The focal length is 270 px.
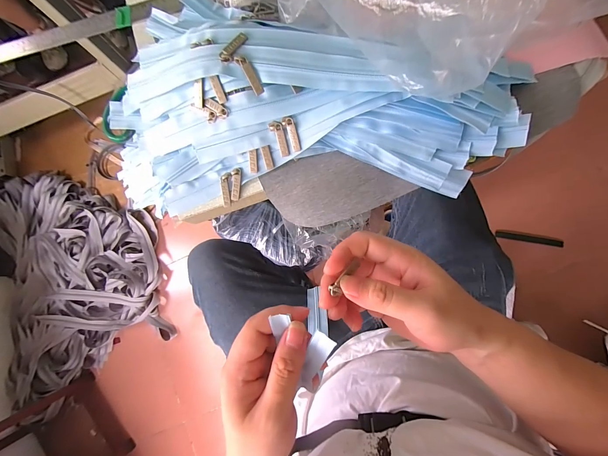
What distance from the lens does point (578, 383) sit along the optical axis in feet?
0.77

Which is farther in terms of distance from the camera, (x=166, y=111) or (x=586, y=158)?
(x=586, y=158)

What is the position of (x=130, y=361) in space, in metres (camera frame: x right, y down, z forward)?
(-0.681, 0.523, 1.046)

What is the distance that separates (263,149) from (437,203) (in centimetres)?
33.5

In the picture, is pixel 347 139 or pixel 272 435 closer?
pixel 272 435

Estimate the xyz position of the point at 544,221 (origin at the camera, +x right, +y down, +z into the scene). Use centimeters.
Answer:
(95.0, -2.5, 105.2)

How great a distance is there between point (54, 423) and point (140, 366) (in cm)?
38.2

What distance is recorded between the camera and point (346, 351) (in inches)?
15.34

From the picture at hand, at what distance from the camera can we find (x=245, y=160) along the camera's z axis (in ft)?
1.04

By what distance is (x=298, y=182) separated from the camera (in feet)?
1.05

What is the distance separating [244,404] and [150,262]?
1.04 meters

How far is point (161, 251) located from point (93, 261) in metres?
0.24

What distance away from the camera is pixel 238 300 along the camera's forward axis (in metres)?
0.49

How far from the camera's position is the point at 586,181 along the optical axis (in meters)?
0.94

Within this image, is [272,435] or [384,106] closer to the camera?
[272,435]

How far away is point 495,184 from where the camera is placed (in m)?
1.19

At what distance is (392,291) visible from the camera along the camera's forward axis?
7.84 inches

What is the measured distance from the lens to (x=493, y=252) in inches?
17.27

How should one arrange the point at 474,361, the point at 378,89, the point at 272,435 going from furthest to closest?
the point at 378,89, the point at 474,361, the point at 272,435

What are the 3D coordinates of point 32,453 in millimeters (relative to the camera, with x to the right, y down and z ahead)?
(-1028, 853, 1007)

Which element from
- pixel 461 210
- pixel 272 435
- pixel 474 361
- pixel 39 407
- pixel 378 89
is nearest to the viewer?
pixel 272 435

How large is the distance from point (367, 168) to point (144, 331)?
3.653 feet

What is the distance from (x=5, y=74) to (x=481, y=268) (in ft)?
6.87
